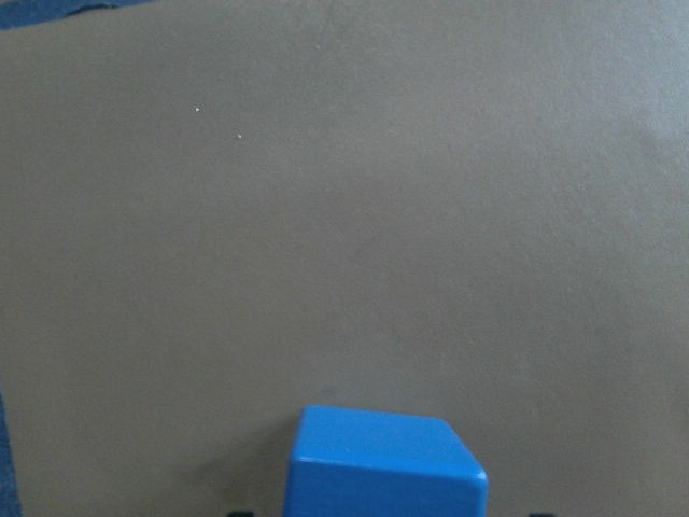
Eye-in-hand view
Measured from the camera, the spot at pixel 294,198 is 18 centimeters away.
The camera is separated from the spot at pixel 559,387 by 17 centimeters.
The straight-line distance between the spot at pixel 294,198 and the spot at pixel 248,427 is 8 centimeters.
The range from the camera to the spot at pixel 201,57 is 18 centimeters.
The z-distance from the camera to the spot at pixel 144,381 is 17 centimeters.
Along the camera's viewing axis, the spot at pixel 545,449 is 17 centimeters out.
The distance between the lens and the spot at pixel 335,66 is 18 centimeters.
